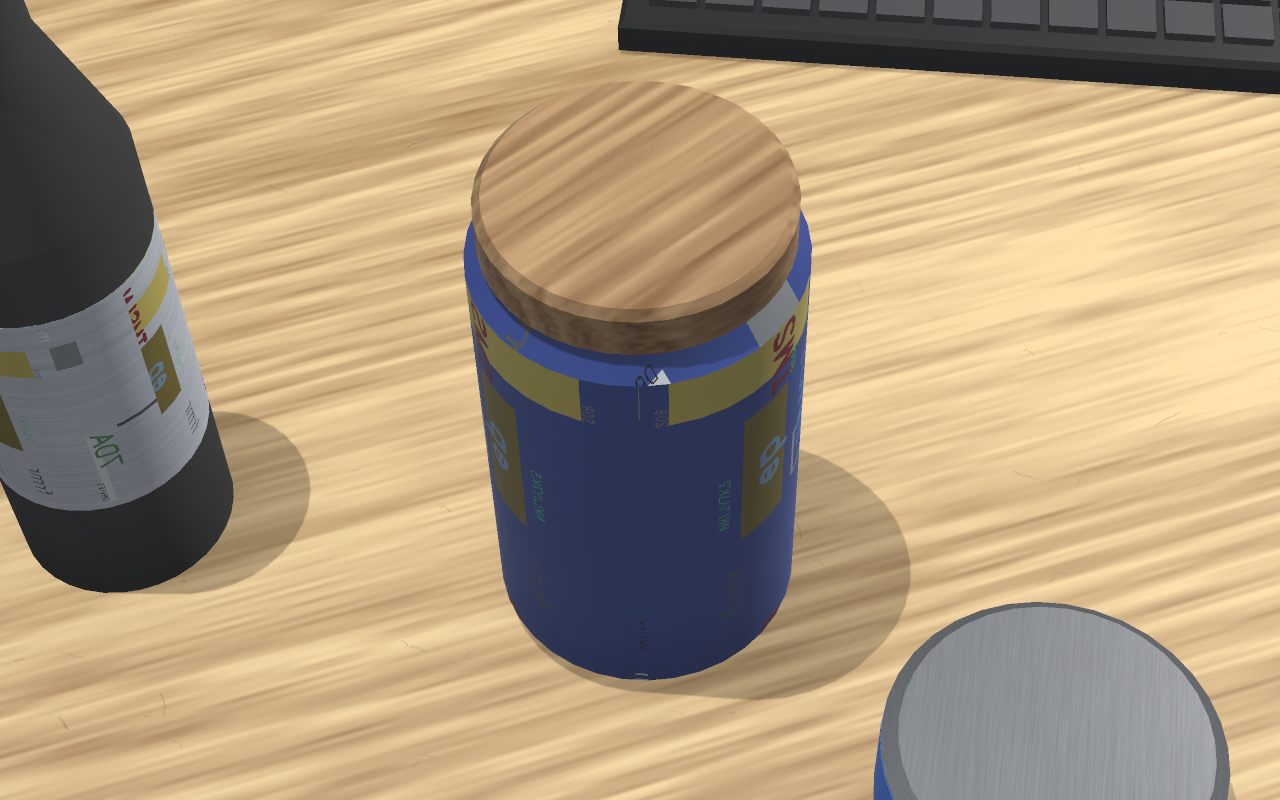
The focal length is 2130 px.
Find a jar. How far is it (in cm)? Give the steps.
Pixel: (641, 372)
Edges: (477, 369), (802, 390)
Size in pixels = √((802 − 477)² + (390 − 369)²) = 326 px
Physical size ≈ 7.7 cm
Depth = focal length × physical size / size in pixels = 2130 × 7.7 / 326 = 50.3 cm
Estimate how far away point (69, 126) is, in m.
0.482
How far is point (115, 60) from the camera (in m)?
0.727
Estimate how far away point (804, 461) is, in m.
0.618
